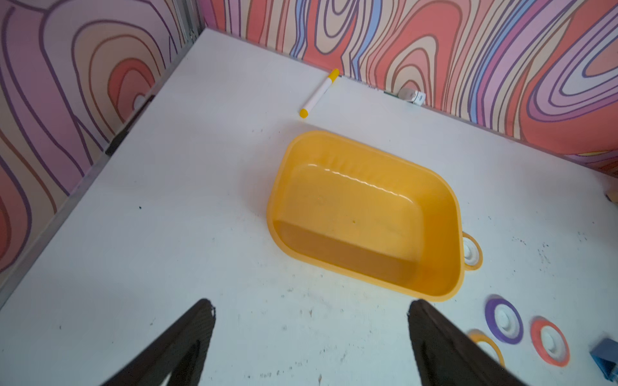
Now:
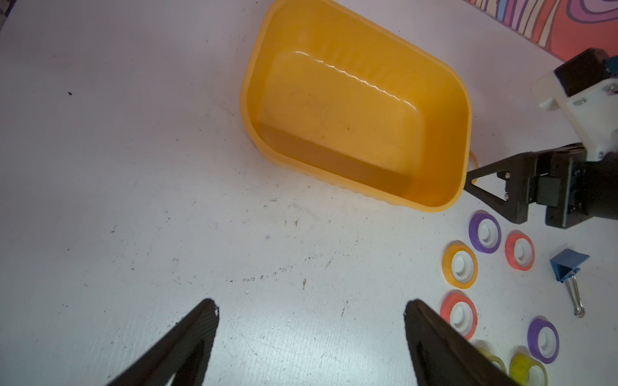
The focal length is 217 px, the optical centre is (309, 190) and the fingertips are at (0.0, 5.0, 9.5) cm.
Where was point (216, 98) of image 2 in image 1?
[246, 203]
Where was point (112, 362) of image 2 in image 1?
out of view
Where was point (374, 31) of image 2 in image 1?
[367, 150]
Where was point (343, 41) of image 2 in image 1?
[344, 156]
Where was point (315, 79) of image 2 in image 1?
[324, 183]
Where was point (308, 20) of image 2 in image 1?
[317, 145]
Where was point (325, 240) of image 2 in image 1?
[338, 330]
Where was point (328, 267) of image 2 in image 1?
[343, 361]
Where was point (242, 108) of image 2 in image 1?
[267, 210]
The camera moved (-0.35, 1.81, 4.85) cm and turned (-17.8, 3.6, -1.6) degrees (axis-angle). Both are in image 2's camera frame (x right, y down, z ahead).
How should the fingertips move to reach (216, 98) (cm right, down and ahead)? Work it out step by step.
In image 1: (246, 203)
Lens distortion: small, but non-square pixels can throw off triangulation
Depth by eye ≈ 23.8 cm
Right of the camera ≈ -10.2 cm
Down from the camera ≈ -9.5 cm
Offset = (right, down, depth) - fingertips = (-10.2, -9.5, 23.8) - (0.0, 5.0, 9.5) = (-10.2, -14.5, 14.3) cm
Would the fingertips close on that exact spot? no
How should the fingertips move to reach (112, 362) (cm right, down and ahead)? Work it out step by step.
In image 1: out of view, so can't triangulate
Depth by eye ≈ 18.8 cm
Right of the camera ≈ -17.2 cm
Down from the camera ≈ 14.1 cm
Offset = (right, down, depth) - fingertips = (-17.2, 14.1, 18.8) - (0.0, 5.0, 9.5) = (-17.2, 9.1, 9.3) cm
Would the fingertips close on that exact spot? no
